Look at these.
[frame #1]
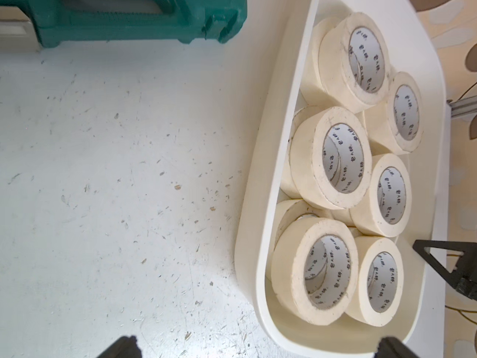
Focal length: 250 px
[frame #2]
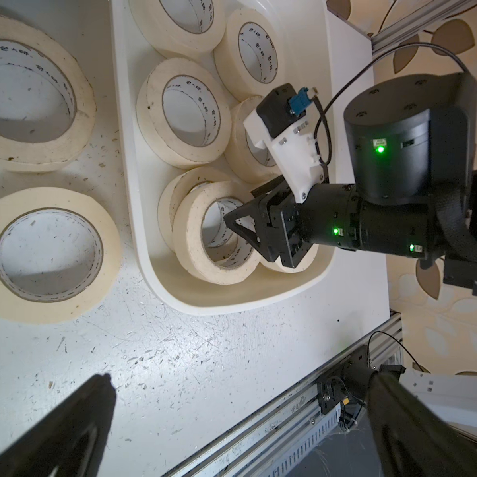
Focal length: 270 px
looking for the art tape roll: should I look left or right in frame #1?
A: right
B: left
A
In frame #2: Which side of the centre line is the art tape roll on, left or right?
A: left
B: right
A
